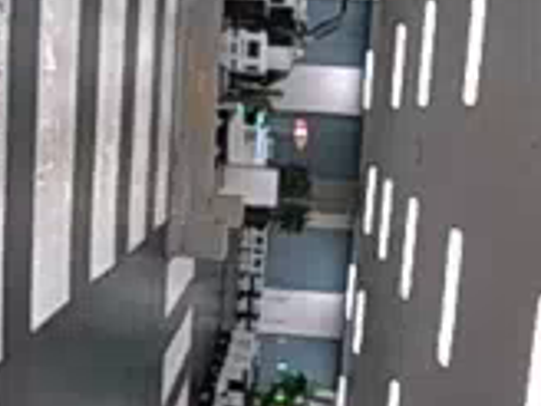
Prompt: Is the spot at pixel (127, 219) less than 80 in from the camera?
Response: Nope

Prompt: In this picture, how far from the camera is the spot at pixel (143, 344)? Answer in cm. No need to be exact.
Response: I'd estimate 584 cm.

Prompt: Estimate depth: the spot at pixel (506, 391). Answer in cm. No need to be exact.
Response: About 484 cm.

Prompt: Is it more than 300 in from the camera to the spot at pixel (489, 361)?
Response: Nope

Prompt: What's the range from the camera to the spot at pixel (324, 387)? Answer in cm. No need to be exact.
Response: It's 1261 cm away.

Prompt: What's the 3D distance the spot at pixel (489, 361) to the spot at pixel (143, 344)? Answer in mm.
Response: Best guess: 2702 mm.

